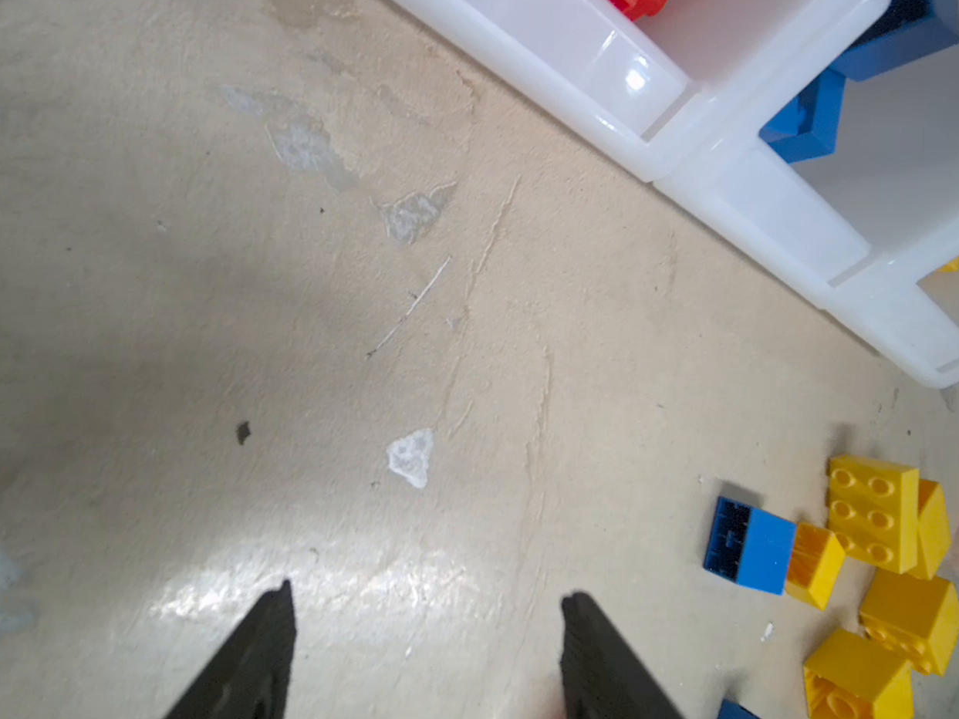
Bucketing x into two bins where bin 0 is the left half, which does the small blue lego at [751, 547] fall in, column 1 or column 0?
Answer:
column 1
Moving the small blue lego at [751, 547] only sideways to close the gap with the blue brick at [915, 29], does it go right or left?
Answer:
right
